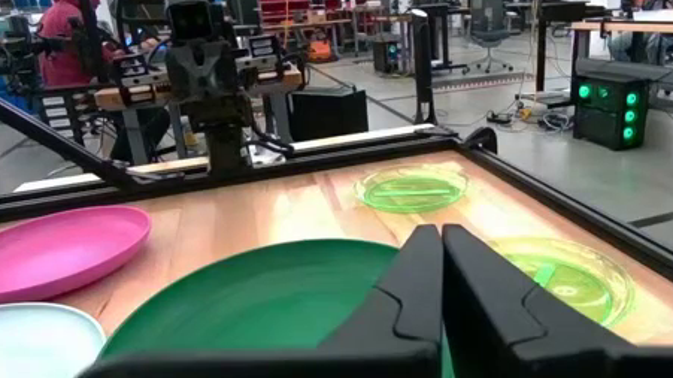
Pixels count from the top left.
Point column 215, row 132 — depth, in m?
0.732 m or so.

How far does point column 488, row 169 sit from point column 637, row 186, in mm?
My estimate is 2470 mm.

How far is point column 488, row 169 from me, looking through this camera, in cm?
I'd say 69.6 cm.

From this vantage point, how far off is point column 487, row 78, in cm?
Depth: 481.2 cm.

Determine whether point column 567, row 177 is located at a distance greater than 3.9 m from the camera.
Nope

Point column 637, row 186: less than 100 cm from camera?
Nope

